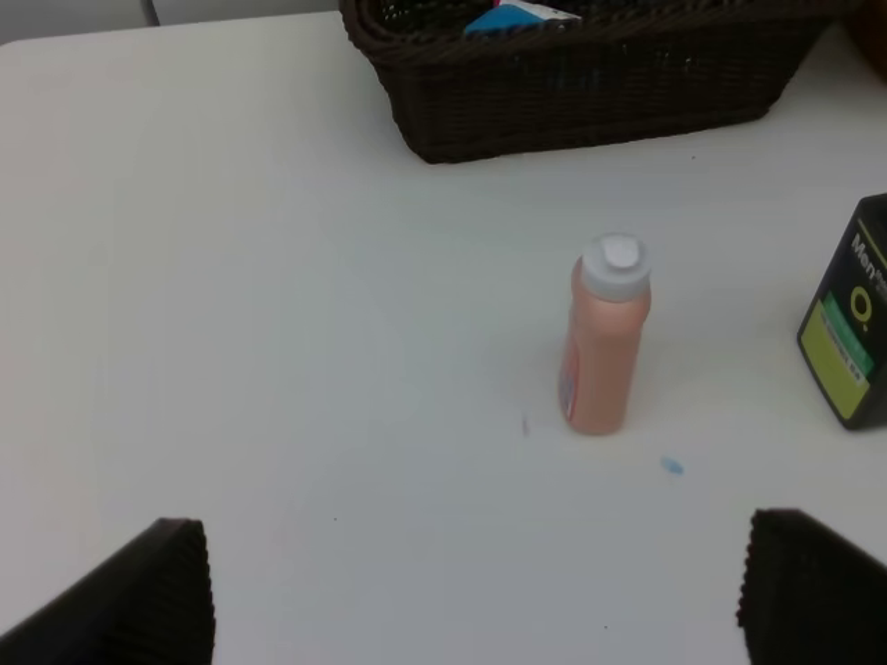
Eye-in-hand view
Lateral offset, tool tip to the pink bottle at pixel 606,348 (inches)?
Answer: 2.5 inches to the right
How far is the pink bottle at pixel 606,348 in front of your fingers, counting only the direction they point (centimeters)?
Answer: 22.8 centimeters
